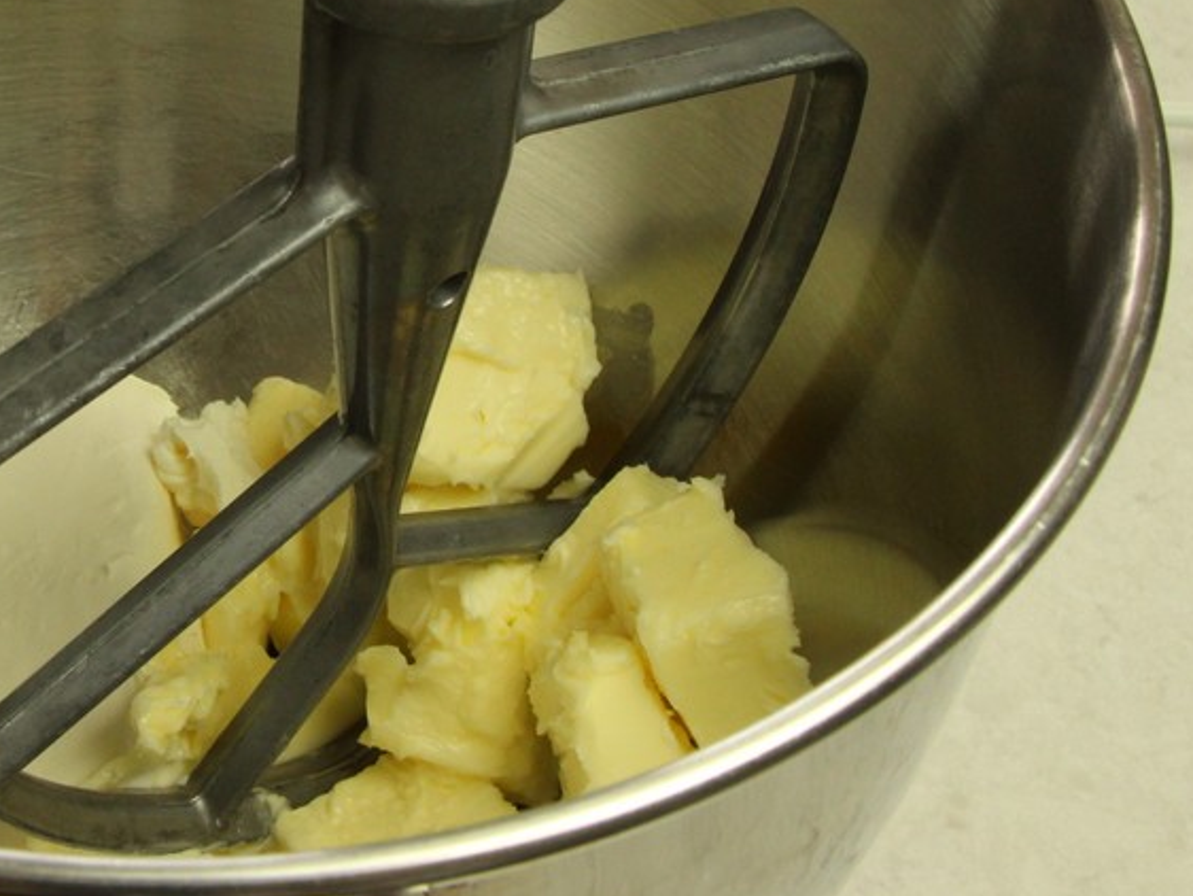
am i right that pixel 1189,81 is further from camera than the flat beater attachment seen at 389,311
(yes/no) Yes
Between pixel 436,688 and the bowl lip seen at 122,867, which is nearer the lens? The bowl lip seen at 122,867 sits closer.
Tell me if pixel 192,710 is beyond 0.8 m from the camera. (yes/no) No
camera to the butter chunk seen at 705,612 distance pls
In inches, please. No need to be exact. 17 in, roughly.
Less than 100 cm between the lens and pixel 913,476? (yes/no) Yes
